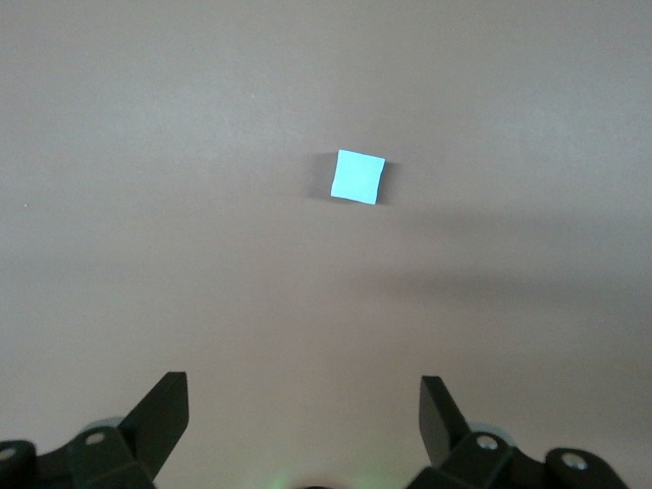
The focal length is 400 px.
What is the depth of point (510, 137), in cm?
54.5
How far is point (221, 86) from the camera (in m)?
0.55
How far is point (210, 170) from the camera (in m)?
0.57
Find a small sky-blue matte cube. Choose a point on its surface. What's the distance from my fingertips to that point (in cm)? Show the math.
Where the fingertips would meet: at (304, 398), depth ≈ 16.4 cm
Small sky-blue matte cube: at (357, 180), depth ≈ 50.9 cm
Forward = object depth − fingertip depth = 50.9 − 16.4 = 34.5 cm
Right of the fingertips ≈ 4.6 cm
Down from the fingertips ≈ -15.0 cm
Total distance = √(forward² + right² + down²) = √(34.5² + 4.6² + (-15.0)²) = 37.9 cm
